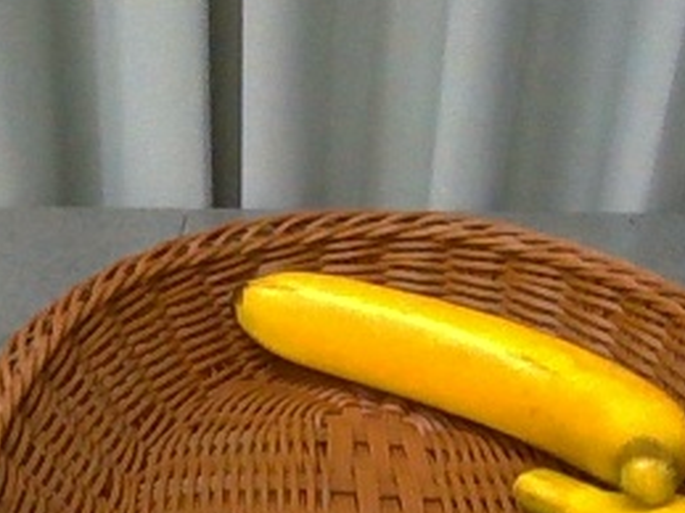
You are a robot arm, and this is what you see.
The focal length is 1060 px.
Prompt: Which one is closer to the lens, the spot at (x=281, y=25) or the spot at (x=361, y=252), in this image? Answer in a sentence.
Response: Looking at the spot at (x=281, y=25) and the spot at (x=361, y=252), the camera sits closer to the spot at (x=361, y=252).

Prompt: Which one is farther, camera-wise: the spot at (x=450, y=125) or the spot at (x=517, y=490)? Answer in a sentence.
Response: Measured from the camera, the farther of the spot at (x=450, y=125) and the spot at (x=517, y=490) is the spot at (x=450, y=125).

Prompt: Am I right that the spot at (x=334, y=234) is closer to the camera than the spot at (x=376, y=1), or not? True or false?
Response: True.

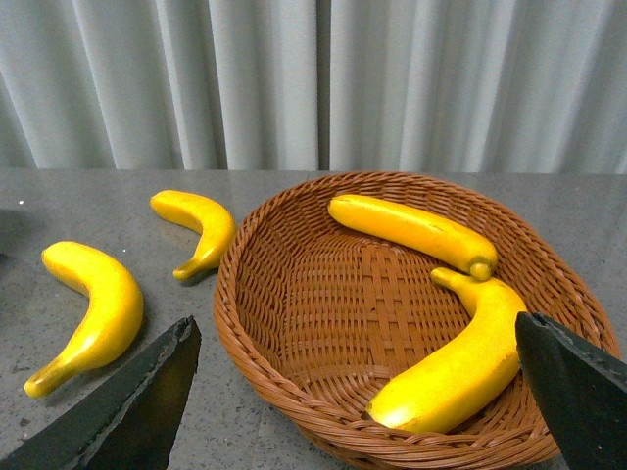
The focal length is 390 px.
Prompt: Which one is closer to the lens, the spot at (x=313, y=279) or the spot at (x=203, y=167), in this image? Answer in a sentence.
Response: Looking at the spot at (x=313, y=279) and the spot at (x=203, y=167), the camera sits closer to the spot at (x=313, y=279).

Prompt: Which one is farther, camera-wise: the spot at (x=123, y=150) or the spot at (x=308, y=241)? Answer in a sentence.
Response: Measured from the camera, the farther of the spot at (x=123, y=150) and the spot at (x=308, y=241) is the spot at (x=123, y=150).

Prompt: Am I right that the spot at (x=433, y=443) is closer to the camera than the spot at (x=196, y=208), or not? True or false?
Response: True.

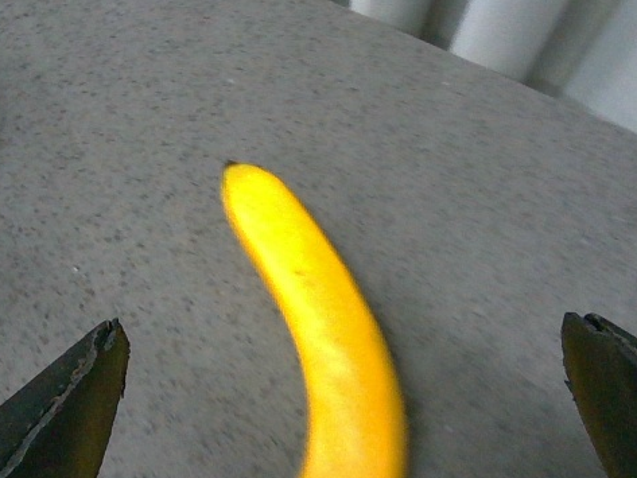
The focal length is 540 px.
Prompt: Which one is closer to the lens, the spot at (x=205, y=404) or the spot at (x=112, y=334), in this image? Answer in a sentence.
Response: Looking at the spot at (x=205, y=404) and the spot at (x=112, y=334), the camera sits closer to the spot at (x=112, y=334).

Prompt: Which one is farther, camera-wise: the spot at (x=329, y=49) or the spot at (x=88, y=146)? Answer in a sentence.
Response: Measured from the camera, the farther of the spot at (x=329, y=49) and the spot at (x=88, y=146) is the spot at (x=329, y=49).

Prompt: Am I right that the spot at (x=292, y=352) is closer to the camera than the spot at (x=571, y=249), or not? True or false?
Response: True.

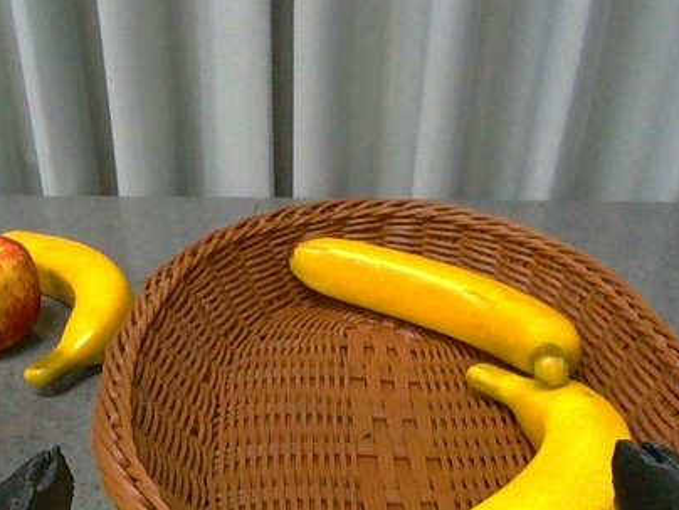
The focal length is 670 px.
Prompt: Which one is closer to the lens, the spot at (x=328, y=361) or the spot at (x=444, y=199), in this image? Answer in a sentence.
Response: Looking at the spot at (x=328, y=361) and the spot at (x=444, y=199), the camera sits closer to the spot at (x=328, y=361).

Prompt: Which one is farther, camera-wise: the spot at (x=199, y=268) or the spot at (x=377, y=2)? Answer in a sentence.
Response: Measured from the camera, the farther of the spot at (x=199, y=268) and the spot at (x=377, y=2) is the spot at (x=377, y=2).

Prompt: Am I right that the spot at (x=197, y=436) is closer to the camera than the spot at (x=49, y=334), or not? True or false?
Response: True.

